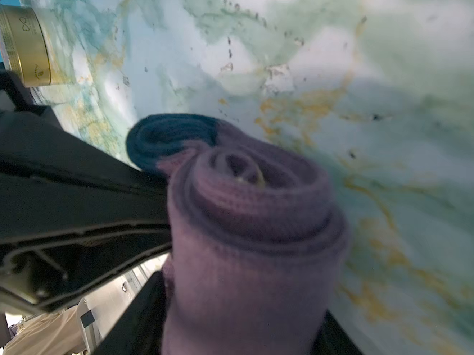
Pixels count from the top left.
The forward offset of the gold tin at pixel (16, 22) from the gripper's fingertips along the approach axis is 268 millimeters.
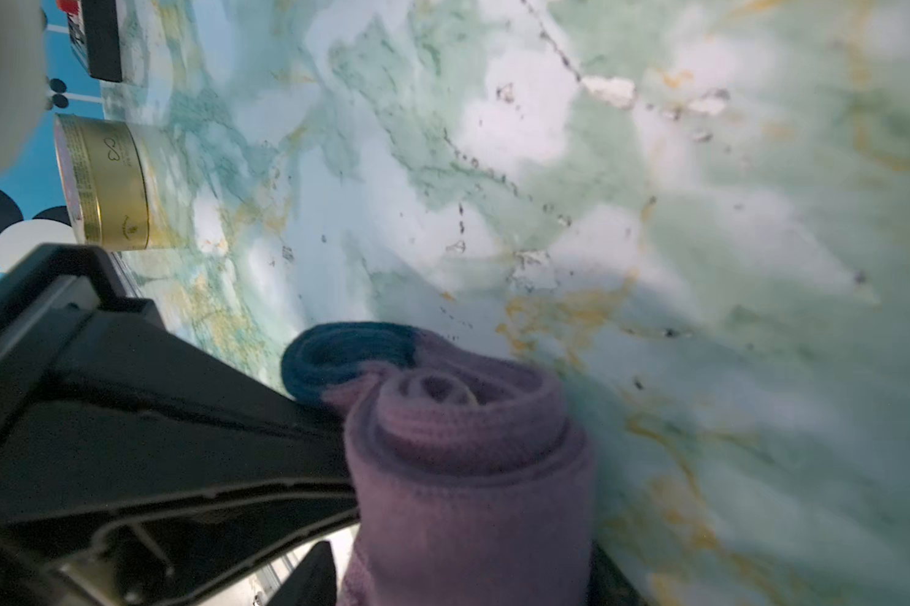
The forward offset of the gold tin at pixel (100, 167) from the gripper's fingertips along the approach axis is 259 millimeters.
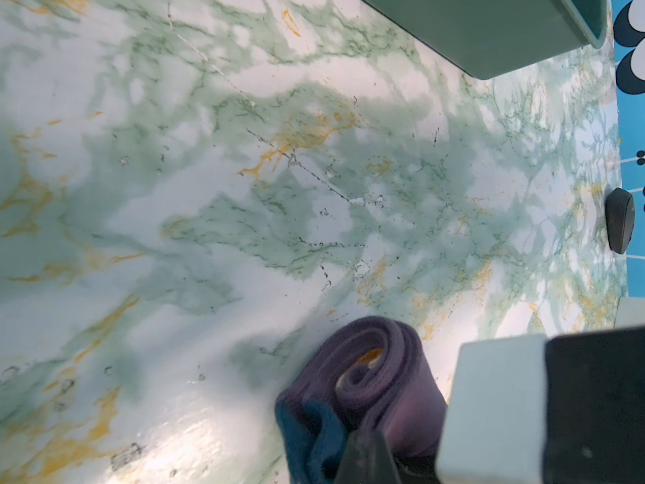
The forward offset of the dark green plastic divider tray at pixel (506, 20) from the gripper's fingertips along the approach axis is 173 millimeters.
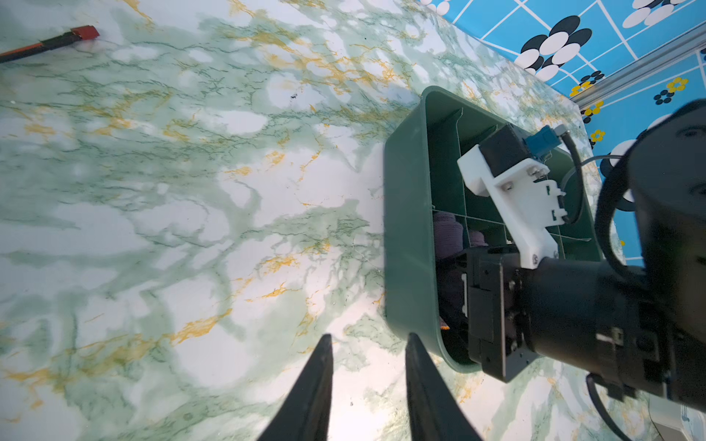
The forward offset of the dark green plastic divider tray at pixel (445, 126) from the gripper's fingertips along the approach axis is 229 millimeters.
